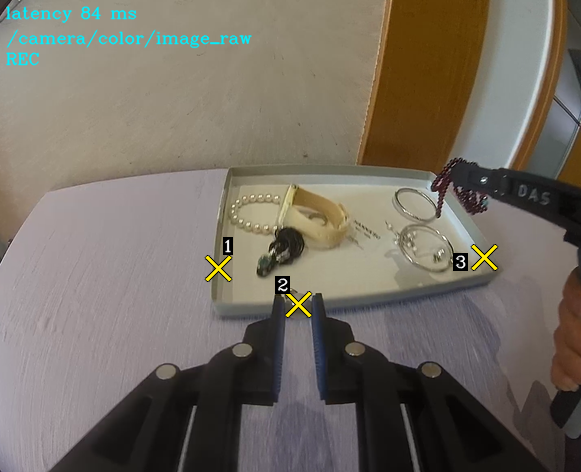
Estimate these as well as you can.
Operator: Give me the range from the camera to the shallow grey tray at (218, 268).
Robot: 20.7 cm
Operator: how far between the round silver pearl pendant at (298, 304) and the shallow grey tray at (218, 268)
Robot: 10.5 cm
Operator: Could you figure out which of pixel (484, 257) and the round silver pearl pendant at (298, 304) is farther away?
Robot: pixel (484, 257)
